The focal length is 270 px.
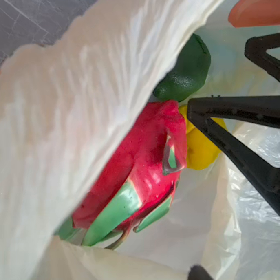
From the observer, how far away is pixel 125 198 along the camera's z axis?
207mm

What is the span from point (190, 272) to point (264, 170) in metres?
0.095

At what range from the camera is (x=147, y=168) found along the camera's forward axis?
21.5 centimetres

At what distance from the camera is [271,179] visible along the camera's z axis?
16.3 cm

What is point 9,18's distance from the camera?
25.6 cm

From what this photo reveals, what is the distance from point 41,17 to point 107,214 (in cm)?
20.0

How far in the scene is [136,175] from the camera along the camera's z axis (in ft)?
0.689

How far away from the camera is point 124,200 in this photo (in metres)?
0.207

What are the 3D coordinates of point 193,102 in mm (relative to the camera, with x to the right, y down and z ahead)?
(32, -23, 178)

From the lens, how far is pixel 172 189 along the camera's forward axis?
238mm

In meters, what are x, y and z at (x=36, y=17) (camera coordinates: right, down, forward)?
(-0.109, -0.120, 0.269)

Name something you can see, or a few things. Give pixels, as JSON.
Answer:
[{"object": "lemon", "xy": [199, 148]}, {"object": "bag", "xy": [20, 161]}]

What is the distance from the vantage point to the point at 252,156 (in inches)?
6.73
